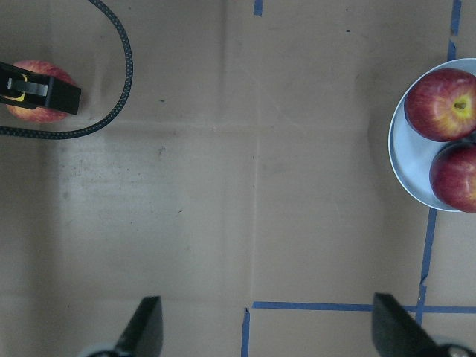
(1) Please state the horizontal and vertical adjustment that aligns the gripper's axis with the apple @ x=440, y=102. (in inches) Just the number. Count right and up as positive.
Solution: (7.6, 4.5)
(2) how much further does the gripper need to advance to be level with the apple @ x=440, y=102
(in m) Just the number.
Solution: 0.209
